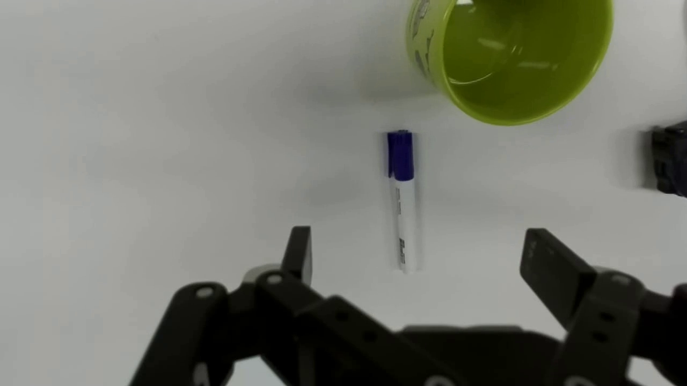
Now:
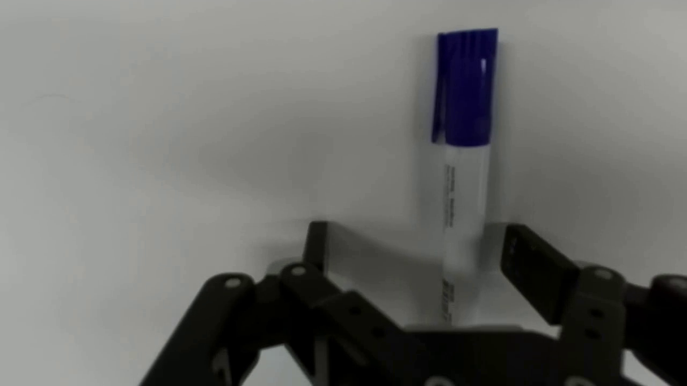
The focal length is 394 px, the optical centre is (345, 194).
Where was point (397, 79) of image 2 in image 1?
[371, 151]
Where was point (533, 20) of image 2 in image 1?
[428, 124]
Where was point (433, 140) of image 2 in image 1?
[389, 176]
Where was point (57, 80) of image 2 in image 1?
[209, 162]
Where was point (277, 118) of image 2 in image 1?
[316, 171]
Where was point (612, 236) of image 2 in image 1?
[476, 212]
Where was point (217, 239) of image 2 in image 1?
[287, 229]
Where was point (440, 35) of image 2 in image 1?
[388, 135]
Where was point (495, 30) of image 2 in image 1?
[411, 133]
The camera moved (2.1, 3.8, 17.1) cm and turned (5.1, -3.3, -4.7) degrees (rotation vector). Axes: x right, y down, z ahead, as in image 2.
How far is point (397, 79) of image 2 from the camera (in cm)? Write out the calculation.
In image 1: (371, 151)
Lens distortion: small
Without the rotation = (371, 151) rotated by (-5.1, 3.3, 4.7) degrees = (396, 189)
Disparity in y = 189 - 79 = 110 px
Pixels from centre = 189 - 194 = -5 px
Depth = (focal length * move down - pixels from centre * move ahead) / disparity = (394 * 3.8 - (-5) * 17.1) / 110 = (1497.2 - (-85.5)) / 110 = 1582.7 / 110 = 14.4 cm
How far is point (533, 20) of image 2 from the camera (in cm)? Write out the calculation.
In image 1: (428, 124)
Lens distortion: small
Without the rotation = (428, 124) rotated by (-5.1, 3.3, 4.7) degrees = (455, 167)
Disparity in y = 167 - 20 = 147 px
Pixels from centre = 167 - 194 = -27 px
Depth = (focal length * move down - pixels from centre * move ahead) / disparity = (394 * 3.8 - (-27) * 17.1) / 147 = (1497.2 - (-461.7)) / 147 = 1958.9 / 147 = 13.3 cm
